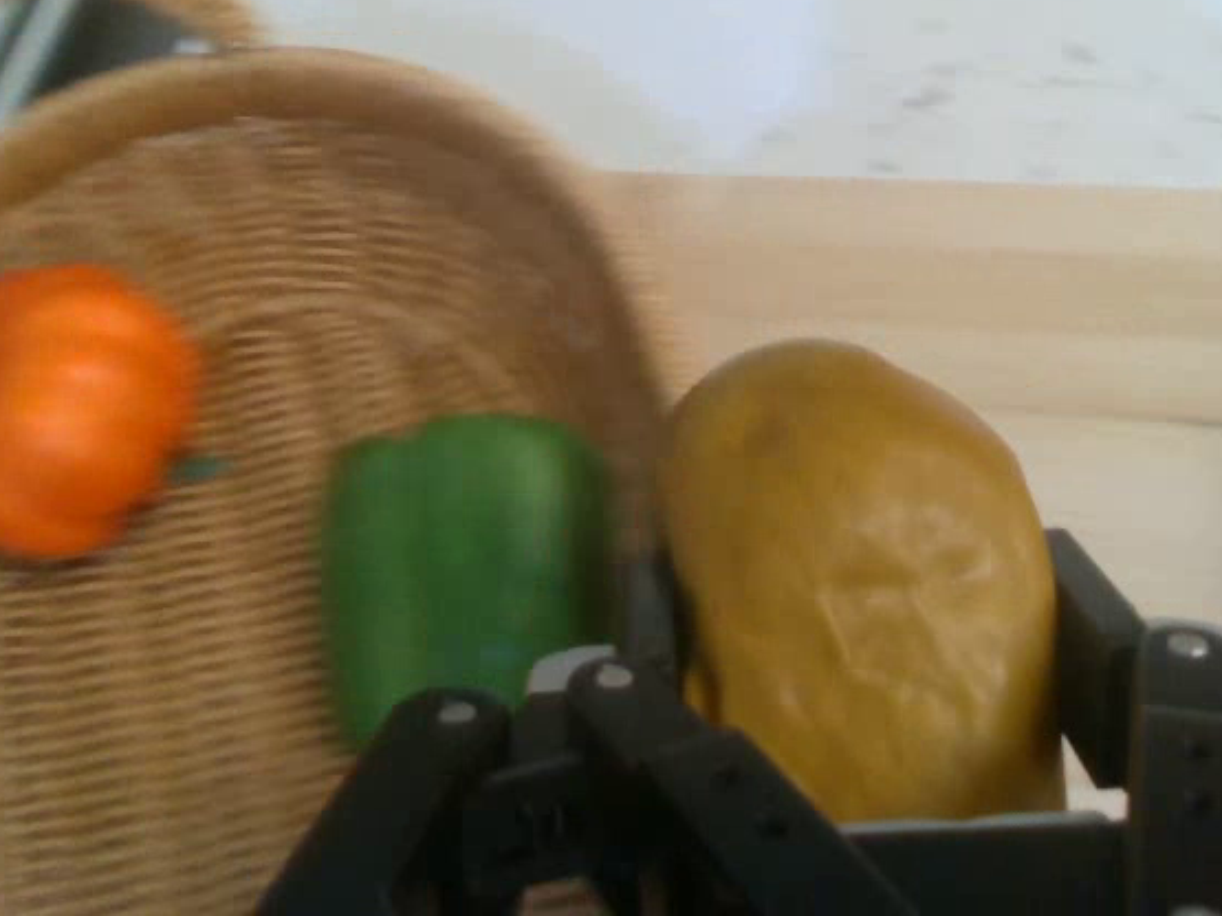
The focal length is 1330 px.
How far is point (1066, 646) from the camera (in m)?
0.159
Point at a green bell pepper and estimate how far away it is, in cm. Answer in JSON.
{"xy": [465, 553], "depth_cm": 30.6}
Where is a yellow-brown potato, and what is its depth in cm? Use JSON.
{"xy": [862, 573], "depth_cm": 15.5}
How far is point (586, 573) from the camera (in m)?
0.309
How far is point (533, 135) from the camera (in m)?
0.337
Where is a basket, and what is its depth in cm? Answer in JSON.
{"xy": [232, 787], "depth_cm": 35.4}
